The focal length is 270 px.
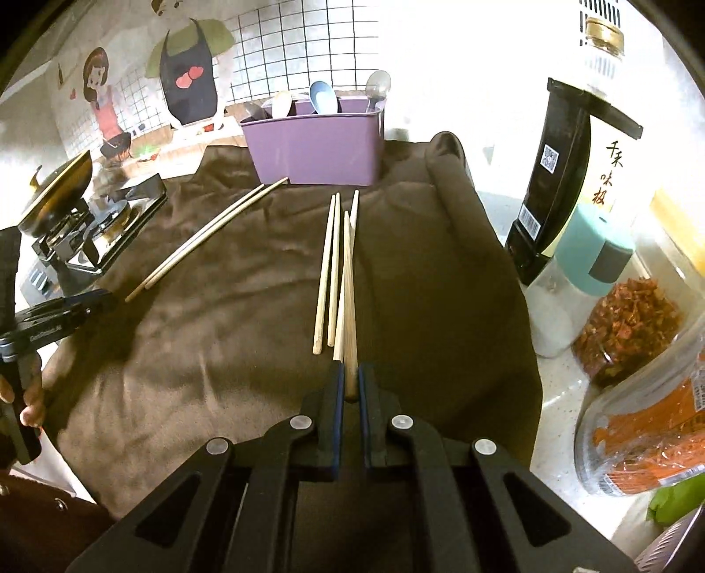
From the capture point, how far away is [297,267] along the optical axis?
24.8 cm

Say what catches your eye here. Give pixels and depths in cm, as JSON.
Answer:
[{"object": "dark sauce bottle", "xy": [569, 176], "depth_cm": 13.9}, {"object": "holder", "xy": [317, 146], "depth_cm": 29.8}, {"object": "teal-capped jar", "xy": [582, 278], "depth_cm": 12.2}]

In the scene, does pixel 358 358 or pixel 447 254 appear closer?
pixel 358 358

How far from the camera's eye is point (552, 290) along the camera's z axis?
15.2 cm

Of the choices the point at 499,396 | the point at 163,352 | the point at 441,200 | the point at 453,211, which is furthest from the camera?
the point at 441,200

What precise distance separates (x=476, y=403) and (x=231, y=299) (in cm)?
21.1

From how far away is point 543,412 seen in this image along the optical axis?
0.501ft

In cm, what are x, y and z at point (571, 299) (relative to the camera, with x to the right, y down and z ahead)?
(14.7, 0.0, 13.7)

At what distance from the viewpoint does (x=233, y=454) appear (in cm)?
6.2

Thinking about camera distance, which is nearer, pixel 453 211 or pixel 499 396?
pixel 499 396

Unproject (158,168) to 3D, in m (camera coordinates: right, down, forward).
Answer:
(-0.513, -0.348, 0.523)

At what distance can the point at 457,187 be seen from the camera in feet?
0.82

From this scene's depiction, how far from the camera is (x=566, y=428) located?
5.51 inches

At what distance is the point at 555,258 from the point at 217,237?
0.34 m

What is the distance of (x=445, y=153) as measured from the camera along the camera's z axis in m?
0.31

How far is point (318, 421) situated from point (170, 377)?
17.3 centimetres

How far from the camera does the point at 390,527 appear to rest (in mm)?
111

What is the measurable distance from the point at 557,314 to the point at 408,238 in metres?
0.16
